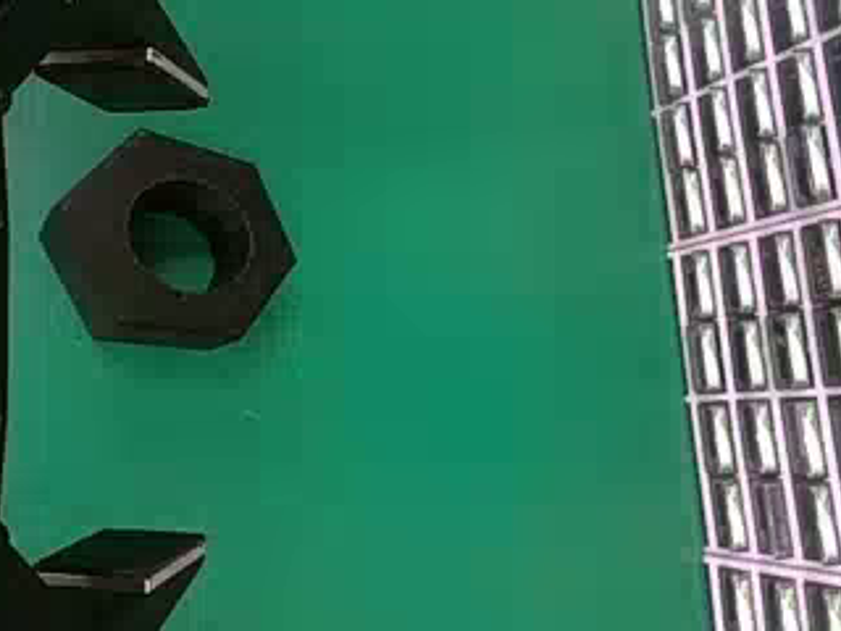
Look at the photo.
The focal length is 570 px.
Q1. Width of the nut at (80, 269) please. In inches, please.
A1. 3.5 in

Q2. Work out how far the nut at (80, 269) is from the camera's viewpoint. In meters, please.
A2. 0.217 m

